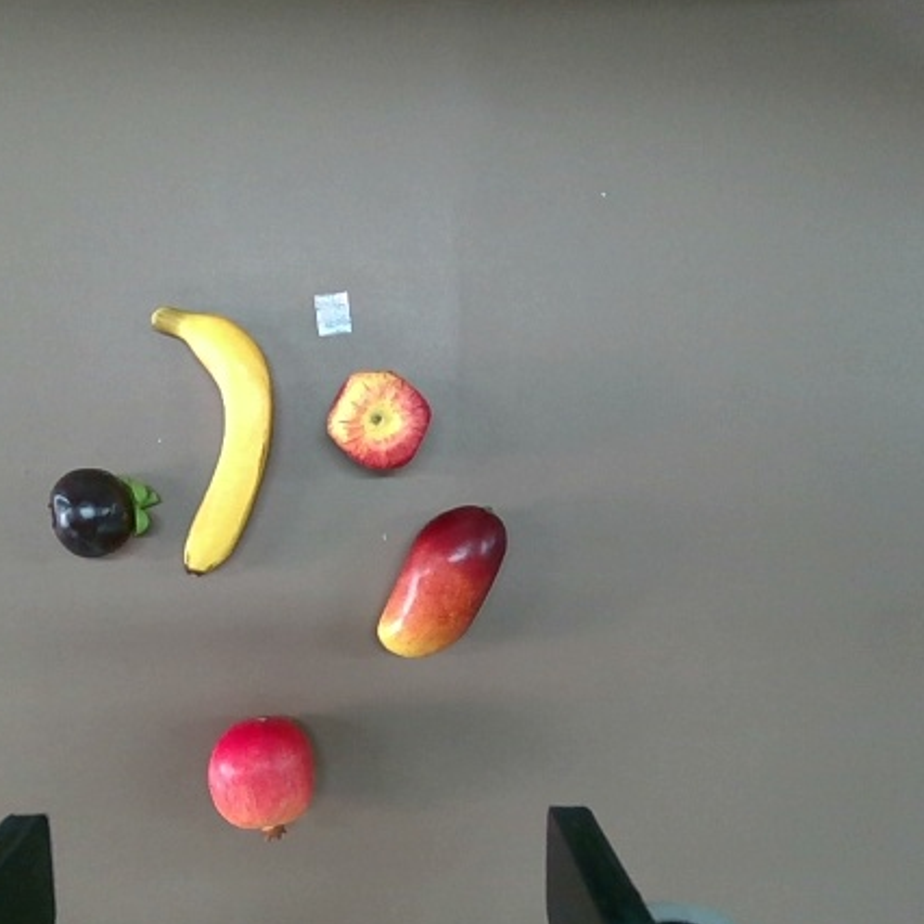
Input: Reading the image line by line, starting at the top like a page of text, which of the pomegranate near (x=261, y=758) or the apple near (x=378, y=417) comes earlier?
Output: the apple
Input: Does dragging the pomegranate leftward take it away from the middle of the image?
Output: yes
